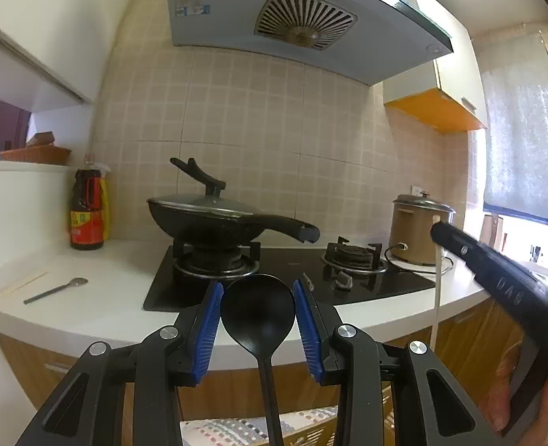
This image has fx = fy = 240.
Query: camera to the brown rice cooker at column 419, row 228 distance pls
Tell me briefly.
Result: Roughly 30.3 in from the viewpoint.
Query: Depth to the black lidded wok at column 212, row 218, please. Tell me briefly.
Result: 17.6 in, roughly.
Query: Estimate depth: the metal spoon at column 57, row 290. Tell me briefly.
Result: Depth: 12.3 in.
